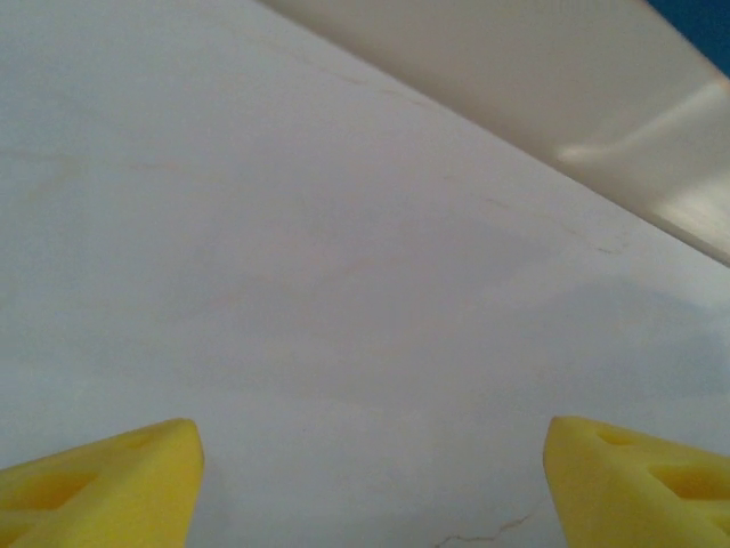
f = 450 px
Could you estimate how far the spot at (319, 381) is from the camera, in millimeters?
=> about 210 millimeters
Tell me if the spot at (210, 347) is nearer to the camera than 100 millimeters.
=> no
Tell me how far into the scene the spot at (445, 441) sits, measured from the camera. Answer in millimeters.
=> about 237 millimeters
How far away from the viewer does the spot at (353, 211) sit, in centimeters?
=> about 25.7 centimeters
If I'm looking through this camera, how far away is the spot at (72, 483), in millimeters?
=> about 72 millimeters
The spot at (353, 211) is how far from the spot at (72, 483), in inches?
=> about 7.9 inches
